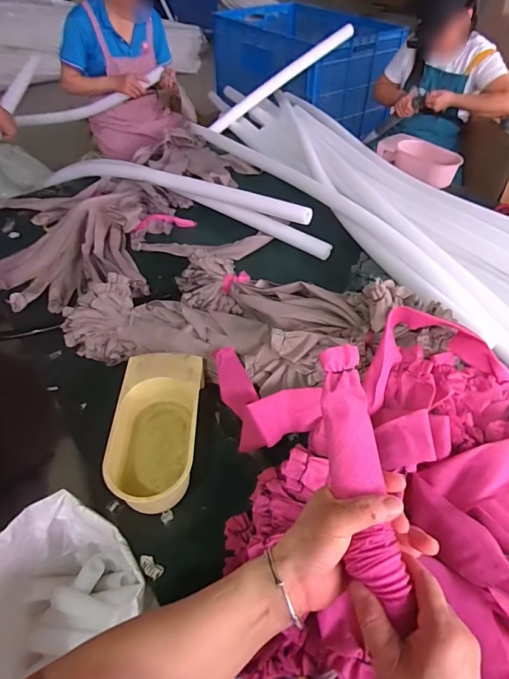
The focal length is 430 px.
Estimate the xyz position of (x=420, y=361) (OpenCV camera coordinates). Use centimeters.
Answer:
(27.6, 3.7, 71.2)

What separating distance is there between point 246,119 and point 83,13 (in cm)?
63.0

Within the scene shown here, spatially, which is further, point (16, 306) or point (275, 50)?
point (275, 50)

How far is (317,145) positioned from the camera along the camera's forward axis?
4.428ft

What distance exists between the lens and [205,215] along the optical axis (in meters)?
1.25

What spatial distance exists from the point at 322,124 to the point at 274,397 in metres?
1.18

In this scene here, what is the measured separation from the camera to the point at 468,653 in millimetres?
295

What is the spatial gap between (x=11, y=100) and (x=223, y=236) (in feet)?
2.38

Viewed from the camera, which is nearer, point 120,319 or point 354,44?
point 120,319

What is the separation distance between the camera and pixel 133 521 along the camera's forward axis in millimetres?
664

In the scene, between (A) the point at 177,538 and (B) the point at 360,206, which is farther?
(B) the point at 360,206

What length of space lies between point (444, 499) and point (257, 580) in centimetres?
34.9

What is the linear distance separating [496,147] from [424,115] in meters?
0.32

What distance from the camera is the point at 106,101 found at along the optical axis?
4.935 feet

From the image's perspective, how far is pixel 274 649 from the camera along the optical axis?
1.733 ft

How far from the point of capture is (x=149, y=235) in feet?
3.78

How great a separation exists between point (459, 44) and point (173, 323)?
1.55 metres

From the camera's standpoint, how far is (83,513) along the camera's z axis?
0.69 meters

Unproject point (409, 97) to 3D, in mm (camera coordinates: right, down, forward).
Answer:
(609, -948, 1679)

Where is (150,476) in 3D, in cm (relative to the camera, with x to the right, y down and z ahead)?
(-17.4, 22.9, 71.7)

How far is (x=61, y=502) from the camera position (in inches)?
28.45

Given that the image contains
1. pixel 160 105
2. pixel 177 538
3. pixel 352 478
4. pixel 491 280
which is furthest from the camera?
pixel 160 105

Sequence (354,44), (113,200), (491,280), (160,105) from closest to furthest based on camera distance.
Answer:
(491,280)
(113,200)
(160,105)
(354,44)
